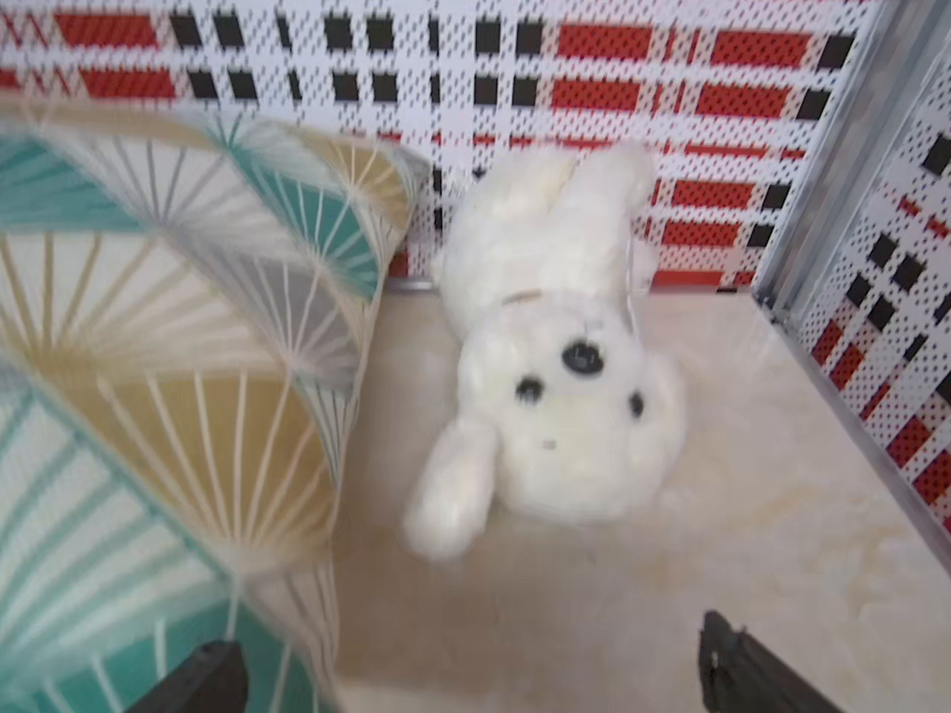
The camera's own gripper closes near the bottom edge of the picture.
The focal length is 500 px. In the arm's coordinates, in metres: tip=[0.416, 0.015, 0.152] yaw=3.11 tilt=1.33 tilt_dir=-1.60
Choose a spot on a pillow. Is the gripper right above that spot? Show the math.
Pillow: pixel (66, 300)
Spot straight below the gripper: below the image
Gap right in the image ≈ -0.129 m
Gap up in the image ≈ 0.098 m
Image right, in the arm's axes = (cos(yaw), sin(yaw)) = (cos(3.11), sin(3.11)) = (-1.000, 0.032)
Image up, in the arm's axes = (-sin(yaw), cos(yaw)) = (-0.032, -1.000)
Move = gap right × image right + gap up × image up = -0.129 × (-1.000, 0.032) + 0.098 × (-0.032, -1.000) = (0.126, -0.102) m
Target = tip + move = (0.416, 0.015) + (0.126, -0.102) = (0.542, -0.087) m
Length of the move = √(0.126² + (-0.102)²) = 0.162 m
Lined up (within 0.02 m)? 0.162 ≥ 0.02, so no
